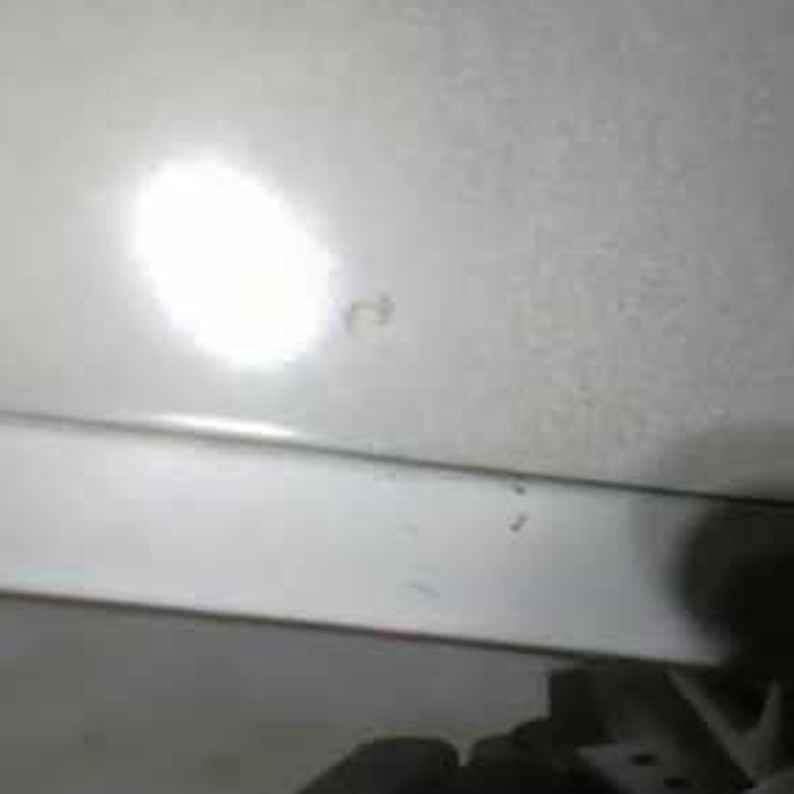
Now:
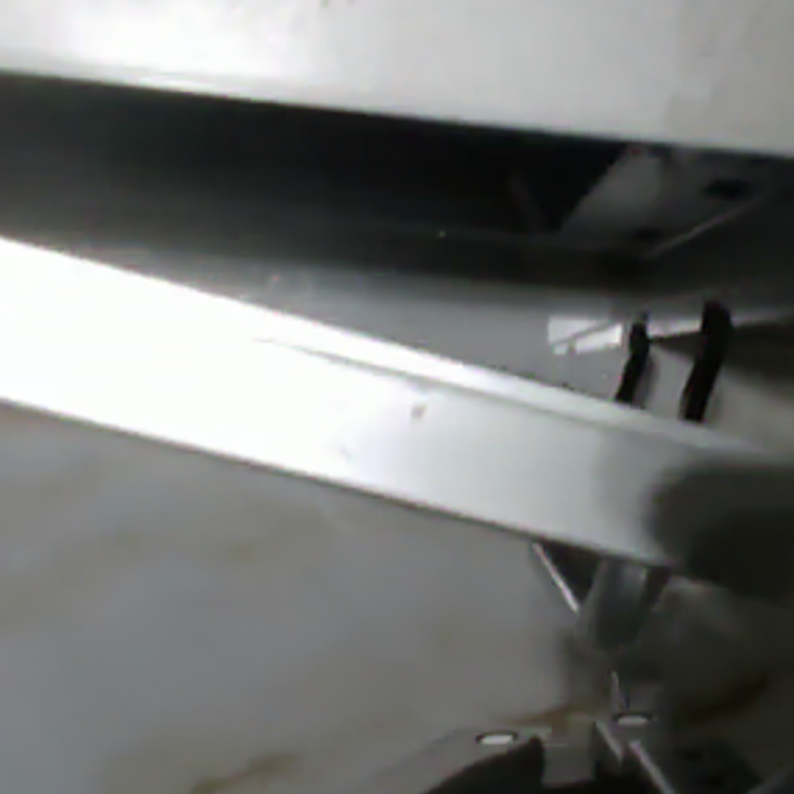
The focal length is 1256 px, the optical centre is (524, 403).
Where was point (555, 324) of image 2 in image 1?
hidden
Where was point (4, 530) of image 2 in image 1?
out of view
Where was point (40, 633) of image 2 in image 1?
out of view
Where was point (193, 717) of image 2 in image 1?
out of view
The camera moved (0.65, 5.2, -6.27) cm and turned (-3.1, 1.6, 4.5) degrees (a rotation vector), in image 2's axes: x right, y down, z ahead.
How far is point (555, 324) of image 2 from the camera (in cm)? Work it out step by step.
In image 1: hidden, so can't triangulate
Depth by eye ≈ 50.5 cm
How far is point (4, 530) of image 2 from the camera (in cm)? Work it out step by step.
In image 1: out of view, so can't triangulate
Depth by eye ≈ 48.8 cm
